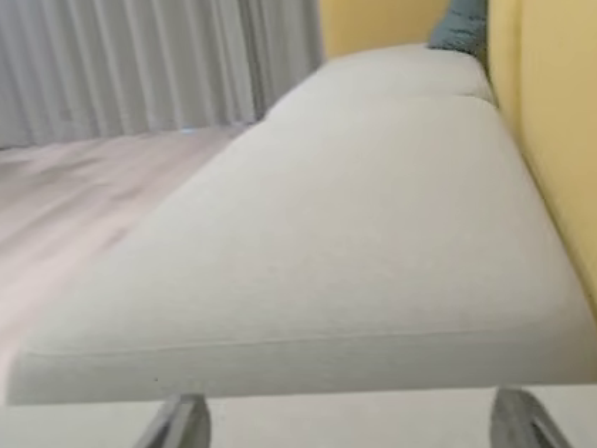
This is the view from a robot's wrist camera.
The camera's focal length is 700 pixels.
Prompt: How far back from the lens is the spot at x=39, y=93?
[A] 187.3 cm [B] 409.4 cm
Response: B

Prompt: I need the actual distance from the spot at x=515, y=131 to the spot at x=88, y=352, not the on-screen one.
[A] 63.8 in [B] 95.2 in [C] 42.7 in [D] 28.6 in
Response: C

